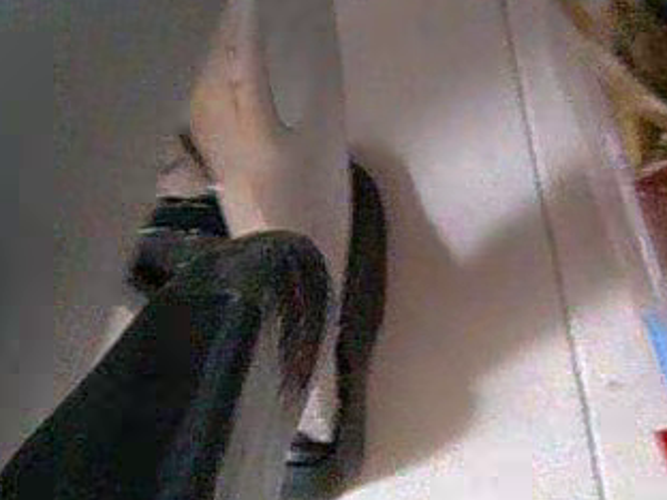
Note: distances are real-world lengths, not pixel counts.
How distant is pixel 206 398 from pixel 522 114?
0.533 meters

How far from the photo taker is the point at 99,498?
6.5 cm

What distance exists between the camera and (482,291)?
57.5 cm

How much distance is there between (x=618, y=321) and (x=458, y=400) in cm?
11.8

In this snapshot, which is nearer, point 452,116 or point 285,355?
point 285,355

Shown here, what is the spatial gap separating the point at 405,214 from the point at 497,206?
2.47 inches

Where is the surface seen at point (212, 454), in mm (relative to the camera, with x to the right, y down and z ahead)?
(-9, 15, 66)

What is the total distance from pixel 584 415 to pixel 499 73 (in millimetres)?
236

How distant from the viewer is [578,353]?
55.9 centimetres

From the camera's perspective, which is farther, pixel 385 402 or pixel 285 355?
pixel 385 402

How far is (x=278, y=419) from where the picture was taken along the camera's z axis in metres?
0.087

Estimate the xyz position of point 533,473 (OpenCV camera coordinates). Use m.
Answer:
(0.131, 0.146, 0.564)

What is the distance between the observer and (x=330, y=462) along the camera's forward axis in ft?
1.888

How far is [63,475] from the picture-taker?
6.7 cm

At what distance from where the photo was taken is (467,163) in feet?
1.910

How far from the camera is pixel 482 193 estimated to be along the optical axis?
0.579 metres

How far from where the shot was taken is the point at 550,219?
568mm

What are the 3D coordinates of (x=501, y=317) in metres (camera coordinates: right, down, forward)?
(0.112, 0.045, 0.573)

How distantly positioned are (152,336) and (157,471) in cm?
1.5

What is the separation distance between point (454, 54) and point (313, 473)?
29.3 centimetres
